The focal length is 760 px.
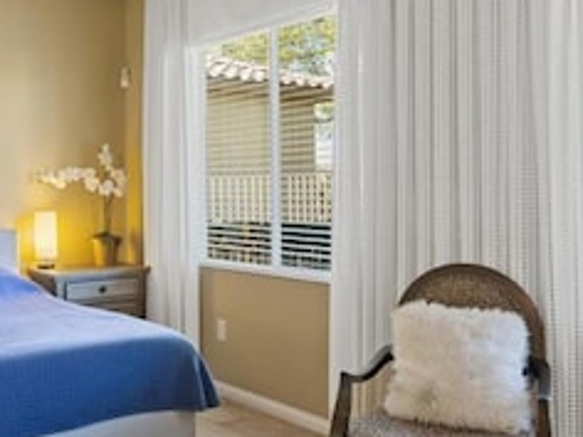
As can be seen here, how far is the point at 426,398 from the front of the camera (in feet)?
9.55

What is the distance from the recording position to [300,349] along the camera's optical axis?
418cm

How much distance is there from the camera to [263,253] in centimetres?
446

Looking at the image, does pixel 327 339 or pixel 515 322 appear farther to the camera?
pixel 327 339

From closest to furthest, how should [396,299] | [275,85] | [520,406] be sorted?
[520,406] < [396,299] < [275,85]

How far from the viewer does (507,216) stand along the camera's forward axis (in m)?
3.14

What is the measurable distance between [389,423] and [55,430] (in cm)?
121

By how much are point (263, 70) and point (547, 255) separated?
203 centimetres

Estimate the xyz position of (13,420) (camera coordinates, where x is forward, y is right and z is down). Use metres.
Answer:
(2.63, -1.01, 0.74)

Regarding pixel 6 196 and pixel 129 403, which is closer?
pixel 129 403

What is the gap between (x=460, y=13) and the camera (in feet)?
10.6

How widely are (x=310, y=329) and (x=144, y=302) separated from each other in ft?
4.56

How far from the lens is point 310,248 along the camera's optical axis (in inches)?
164

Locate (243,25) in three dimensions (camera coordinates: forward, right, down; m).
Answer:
(4.34, -0.29, -1.10)

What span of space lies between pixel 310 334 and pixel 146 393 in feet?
4.19

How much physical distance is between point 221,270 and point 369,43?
174cm

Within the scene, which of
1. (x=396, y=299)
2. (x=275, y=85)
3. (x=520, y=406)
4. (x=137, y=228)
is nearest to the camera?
(x=520, y=406)

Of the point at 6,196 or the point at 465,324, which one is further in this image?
the point at 6,196

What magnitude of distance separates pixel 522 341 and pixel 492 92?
3.14 feet

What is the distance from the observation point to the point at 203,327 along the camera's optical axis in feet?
15.8

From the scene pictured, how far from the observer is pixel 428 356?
295 centimetres

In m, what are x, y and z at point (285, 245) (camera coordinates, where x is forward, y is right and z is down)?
(4.32, -0.06, 0.15)

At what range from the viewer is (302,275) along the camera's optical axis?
4165 millimetres
